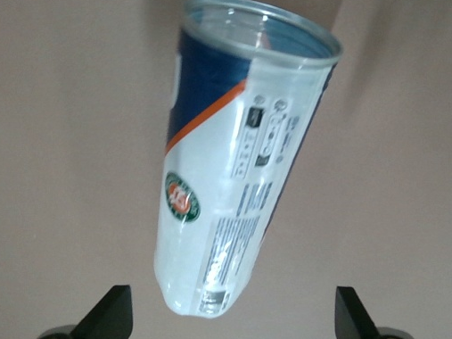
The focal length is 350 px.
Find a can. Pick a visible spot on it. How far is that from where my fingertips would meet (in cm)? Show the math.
Where the fingertips would meet: pixel (233, 306), depth ~ 16.4 cm
Can: pixel (255, 62), depth ~ 12.8 cm
Ahead = object depth - fingertip depth = 12.8 - 16.4 = -3.6 cm
Right of the fingertips ~ 1.0 cm
Down from the fingertips ~ -10.4 cm
Straight-line distance = sqrt(ahead**2 + right**2 + down**2) = sqrt((-3.6)**2 + 1.0**2 + (-10.4)**2) = 11.1 cm
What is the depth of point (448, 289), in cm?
33.9
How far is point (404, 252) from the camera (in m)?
0.305
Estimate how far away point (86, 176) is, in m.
0.261
